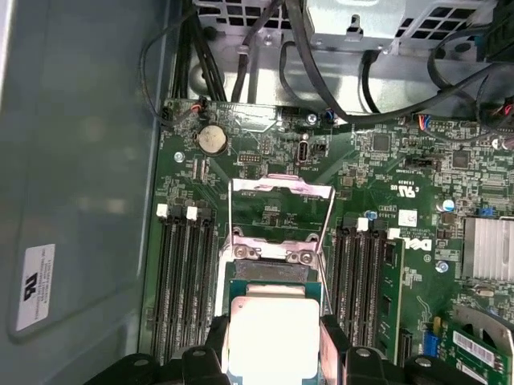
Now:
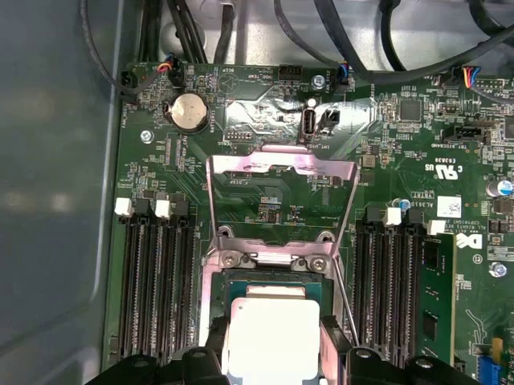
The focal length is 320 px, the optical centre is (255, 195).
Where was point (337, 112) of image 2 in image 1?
[325, 144]
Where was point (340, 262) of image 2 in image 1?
[322, 257]
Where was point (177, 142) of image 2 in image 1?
[202, 161]
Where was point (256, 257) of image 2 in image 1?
[260, 251]
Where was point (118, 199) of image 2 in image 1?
[159, 205]
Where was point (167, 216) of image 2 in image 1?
[195, 218]
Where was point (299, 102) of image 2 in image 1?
[296, 134]
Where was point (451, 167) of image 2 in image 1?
[410, 187]
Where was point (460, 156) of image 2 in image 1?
[418, 179]
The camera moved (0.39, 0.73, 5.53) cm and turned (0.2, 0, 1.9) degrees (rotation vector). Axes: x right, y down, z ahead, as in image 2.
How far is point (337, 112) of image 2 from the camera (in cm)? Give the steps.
Same point in image 1: (325, 144)
Lens distortion: small
Corrected for the turn = (325, 144) rotated by (-0.2, 0, -1.9) degrees = (323, 143)
Parallax in y = 143 - 112 = 31 px
Pixels from centre = 143 - 195 = -52 px
Depth = (focal length × move down - pixels from centre × move ahead) / parallax = (320 × 0.73 - (-52) × 5.53) / 31 = (233.6 - (-287.56)) / 31 = 521.16 / 31 = 16.8 cm
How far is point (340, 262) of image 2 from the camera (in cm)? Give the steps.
Same point in image 1: (322, 257)
Lens distortion: small
Corrected for the turn = (322, 257) rotated by (-0.2, 0, -1.9) degrees = (324, 256)
Parallax in x = 324 - 340 = -16 px
Pixels from centre = 324 - 255 = 69 px
Depth = (focal length × move right - pixels from centre × move ahead) / parallax = (320 × 0.39 - 69 × 5.53) / (-16) = (124.8 - 381.57) / (-16) = -256.77 / (-16) = 16.0 cm
